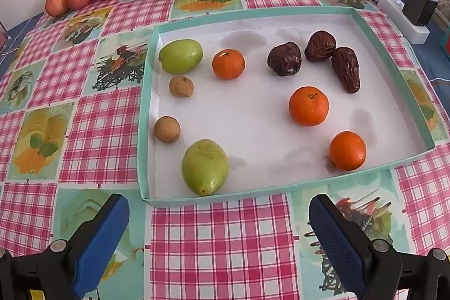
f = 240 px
To wedge a folded napkin into the gap between the white power strip and the rounder green fruit at (183, 55), which side of the rounder green fruit at (183, 55) should it go against, from the camera's view: right or left? Return JSON.
=> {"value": "right"}
With the camera held level facing south, which way from centre lies the orange at (309, 105), east or west? Return JSON.
=> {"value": "west"}
Which appears later when sweeping across the photo from right to left, the white power strip or the orange at (309, 105)? Return JSON.
=> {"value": "the orange"}
If the camera fired its flash, would the orange at (309, 105) catch less of that light than the white power strip? Return JSON.
=> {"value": "no"}
When painting this scene from back to front, would the white power strip be painted before the orange at (309, 105)? Return JSON.
=> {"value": "yes"}
